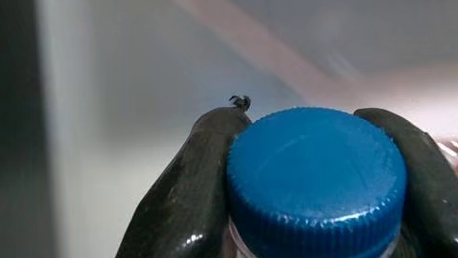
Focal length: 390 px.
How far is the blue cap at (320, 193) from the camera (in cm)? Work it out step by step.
Actual size ~ 2.8 cm
Opposite edges: (229, 193), (403, 193)
Apparent size = 403 - 229 = 174 px
Distance from the camera = focal length * actual size / apparent size = 390 * 2.8 / 174 = 6.3 cm
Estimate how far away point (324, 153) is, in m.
0.07
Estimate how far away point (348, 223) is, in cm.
5.6
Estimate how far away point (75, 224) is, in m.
0.45
